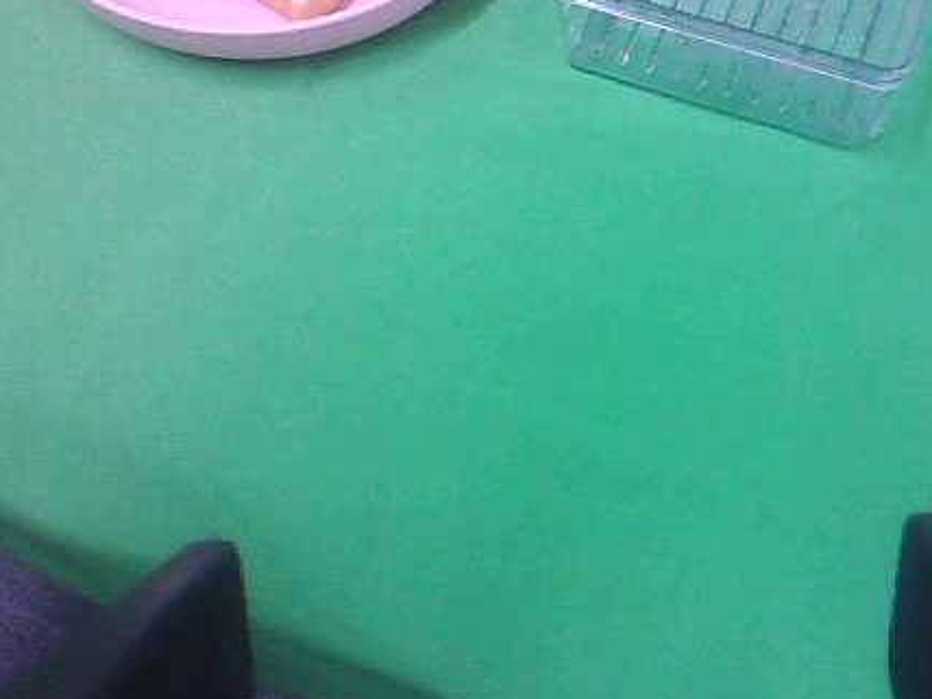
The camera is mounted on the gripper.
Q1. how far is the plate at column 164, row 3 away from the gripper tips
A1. About 15.2 in straight-line.

